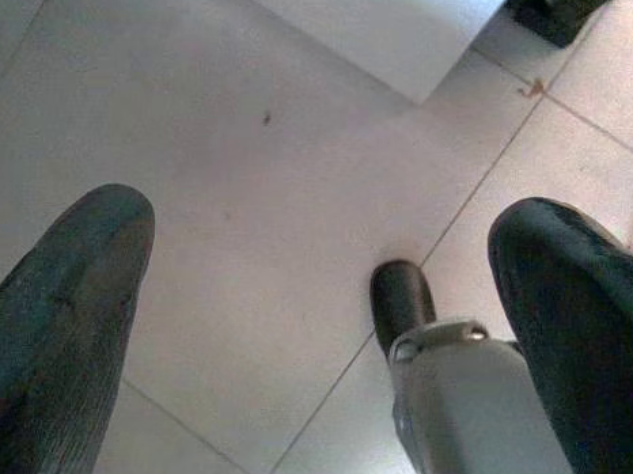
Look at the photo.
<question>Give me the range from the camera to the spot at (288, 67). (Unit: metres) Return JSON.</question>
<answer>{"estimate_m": 0.624}</answer>
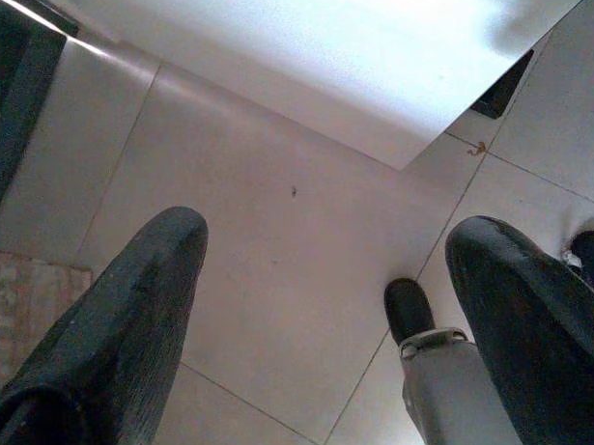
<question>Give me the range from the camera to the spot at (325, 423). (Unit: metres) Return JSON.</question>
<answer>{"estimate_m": 0.652}</answer>
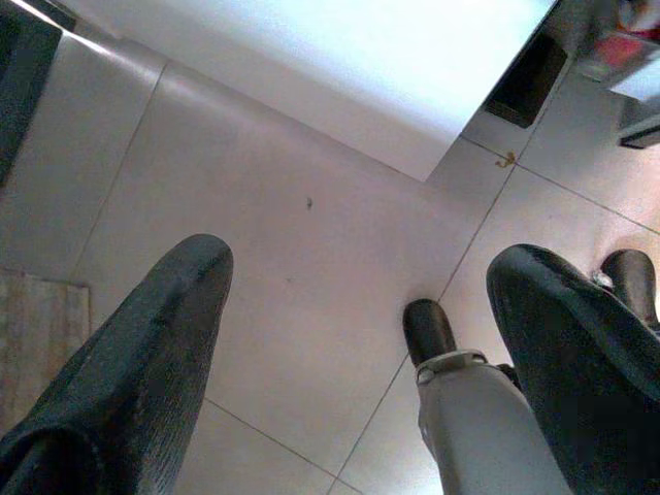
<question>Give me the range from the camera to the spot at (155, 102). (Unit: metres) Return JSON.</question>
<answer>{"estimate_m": 0.695}</answer>
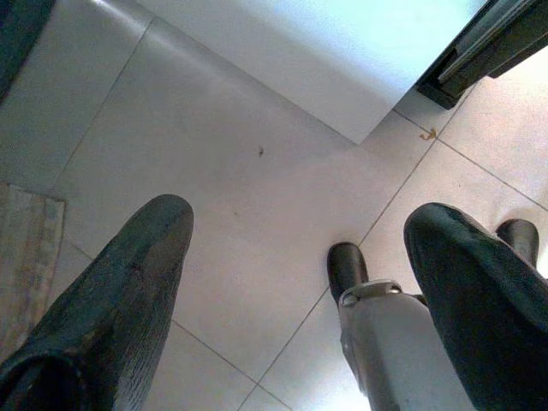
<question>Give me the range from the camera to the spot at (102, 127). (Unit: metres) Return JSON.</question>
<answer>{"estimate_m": 0.683}</answer>
